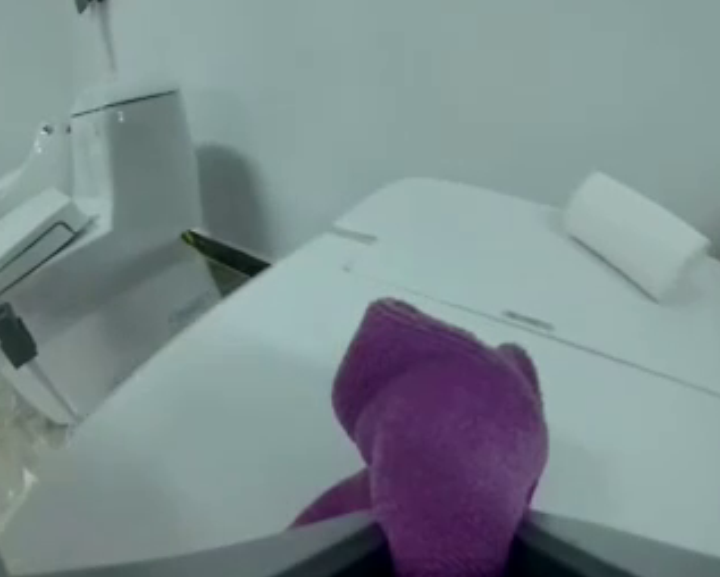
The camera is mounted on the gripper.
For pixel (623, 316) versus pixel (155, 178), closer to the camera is pixel (623, 316).
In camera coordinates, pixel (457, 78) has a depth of 470 mm.
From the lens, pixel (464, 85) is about 468 mm away.
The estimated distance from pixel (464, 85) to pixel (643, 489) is 541 mm.
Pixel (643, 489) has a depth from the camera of 104 mm.
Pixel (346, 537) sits 71 mm from the camera.
